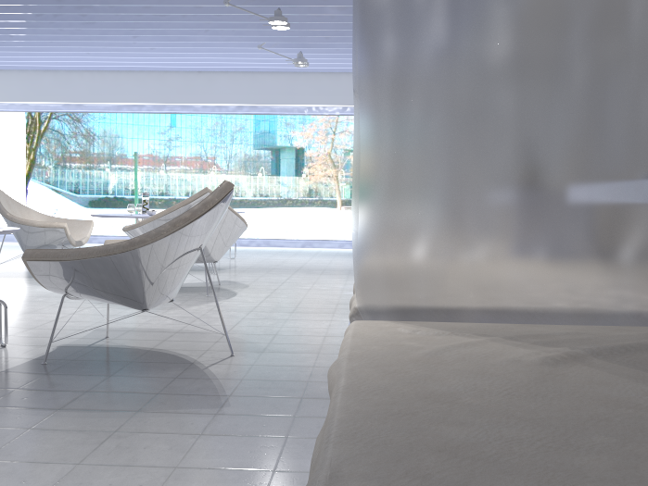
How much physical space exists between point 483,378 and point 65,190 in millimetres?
13110

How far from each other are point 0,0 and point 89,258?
5.55 meters

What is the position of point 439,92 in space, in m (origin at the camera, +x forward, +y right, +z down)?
(2.04, 0.29, -0.37)

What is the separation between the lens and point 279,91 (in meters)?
11.5

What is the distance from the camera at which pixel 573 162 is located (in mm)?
2028

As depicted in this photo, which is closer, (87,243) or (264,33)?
(264,33)

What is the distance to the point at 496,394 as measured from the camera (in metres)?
1.19

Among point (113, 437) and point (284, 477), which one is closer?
point (284, 477)

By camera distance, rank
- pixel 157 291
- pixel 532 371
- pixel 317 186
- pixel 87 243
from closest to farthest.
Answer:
pixel 532 371 → pixel 157 291 → pixel 87 243 → pixel 317 186

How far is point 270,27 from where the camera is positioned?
28.3 feet

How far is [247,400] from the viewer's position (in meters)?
2.77

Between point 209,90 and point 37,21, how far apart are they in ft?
10.2

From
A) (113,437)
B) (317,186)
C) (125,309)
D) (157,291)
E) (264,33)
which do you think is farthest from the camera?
(317,186)

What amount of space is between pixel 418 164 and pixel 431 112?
0.43 feet

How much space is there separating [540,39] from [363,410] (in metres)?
1.27

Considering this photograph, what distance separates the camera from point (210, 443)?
7.44ft

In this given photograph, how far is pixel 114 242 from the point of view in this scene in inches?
158

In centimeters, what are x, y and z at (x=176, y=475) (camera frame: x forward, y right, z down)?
(200, -36, 57)

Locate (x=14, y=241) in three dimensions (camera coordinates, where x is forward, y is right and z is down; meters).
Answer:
(11.96, -4.49, -0.03)

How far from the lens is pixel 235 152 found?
1334cm

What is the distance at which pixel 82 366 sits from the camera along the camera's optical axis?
3288mm

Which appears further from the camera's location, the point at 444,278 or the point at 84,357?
the point at 84,357

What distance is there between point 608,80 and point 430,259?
2.04 feet
